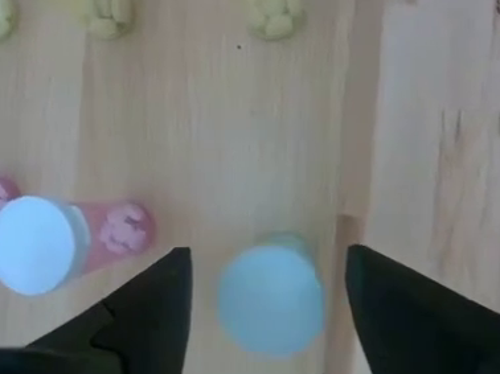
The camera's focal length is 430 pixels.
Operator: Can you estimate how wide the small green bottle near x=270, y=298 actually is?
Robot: About 2.3 cm.
